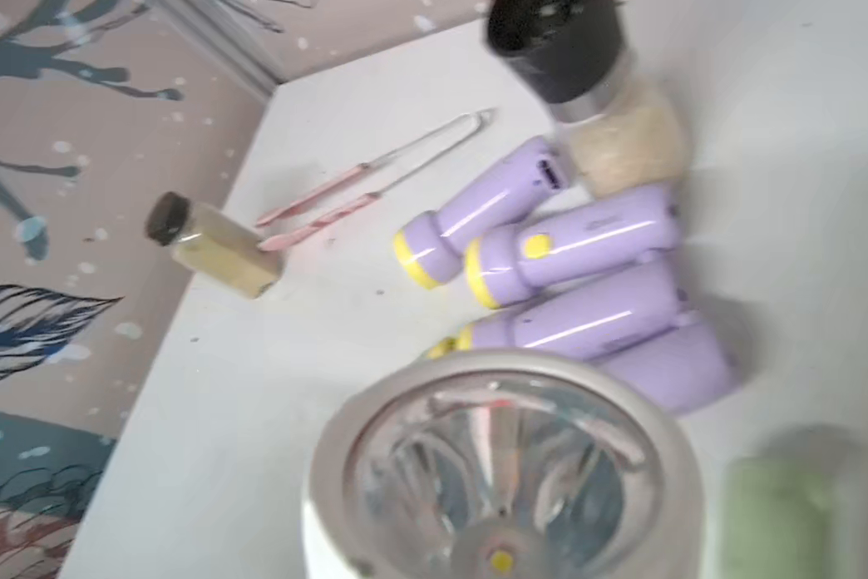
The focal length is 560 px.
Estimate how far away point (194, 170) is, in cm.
69.0
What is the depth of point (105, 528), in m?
0.539
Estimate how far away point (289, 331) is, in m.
0.490
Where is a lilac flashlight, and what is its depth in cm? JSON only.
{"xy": [594, 238], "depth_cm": 29.8}
